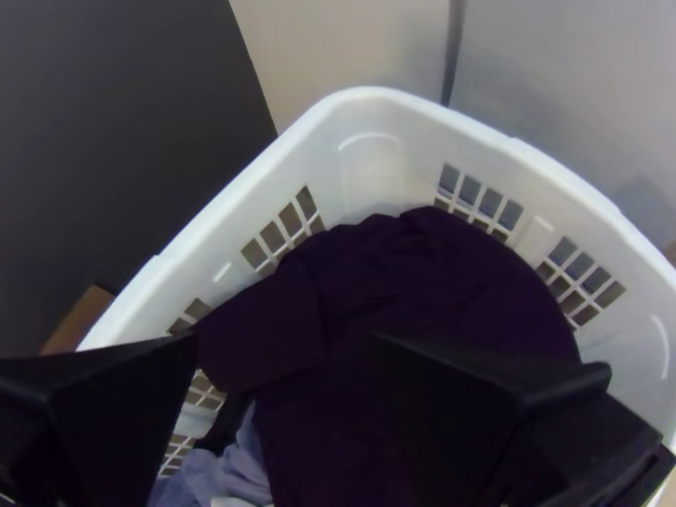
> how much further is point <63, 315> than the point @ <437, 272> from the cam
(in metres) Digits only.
0.392
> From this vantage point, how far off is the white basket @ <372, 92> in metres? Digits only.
0.260
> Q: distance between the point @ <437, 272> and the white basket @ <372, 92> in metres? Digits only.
0.165
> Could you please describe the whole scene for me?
A white plastic laundry basket with grid-like openings in its sides holds a large piece of dark purple fabric and some lighter cloth. The black fingers of a gripper reach in from the lower edges of the photo. Behind the basket are a dark surface on the left and pale surfaces on the right.
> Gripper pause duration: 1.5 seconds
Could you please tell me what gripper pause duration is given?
1.5 seconds
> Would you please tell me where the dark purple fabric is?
The dark purple fabric is in the white plastic basket.
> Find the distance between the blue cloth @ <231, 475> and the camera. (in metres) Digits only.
0.221
